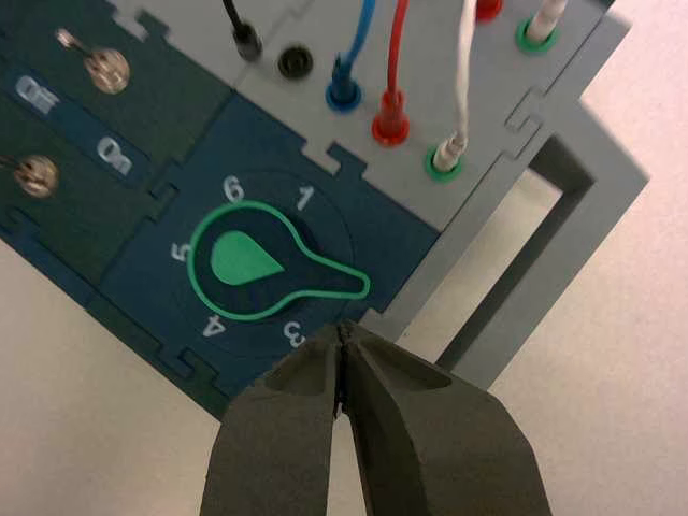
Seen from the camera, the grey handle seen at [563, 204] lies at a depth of 0.184 m.
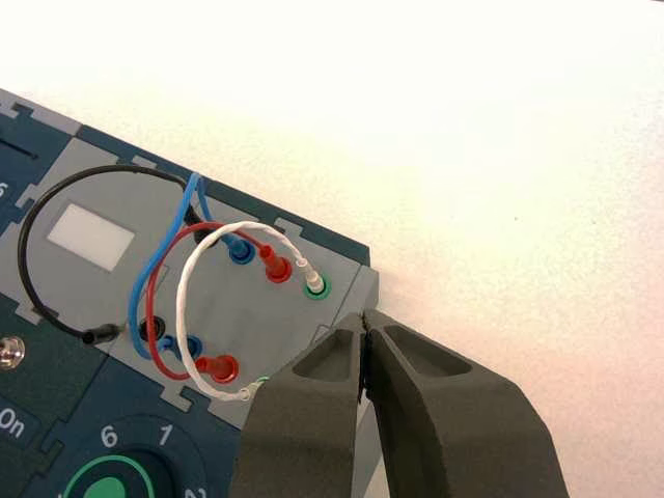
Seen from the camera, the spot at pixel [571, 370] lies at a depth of 0.280 m.
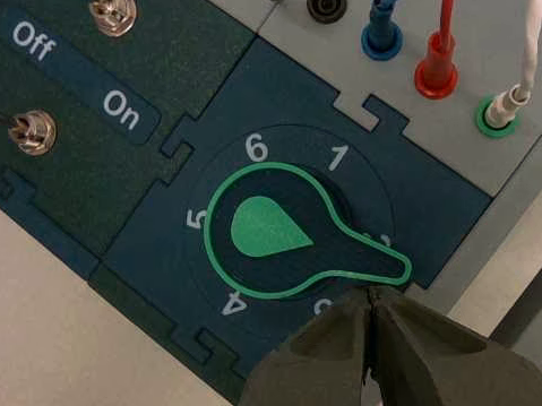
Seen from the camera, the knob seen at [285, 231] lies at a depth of 0.139 m.
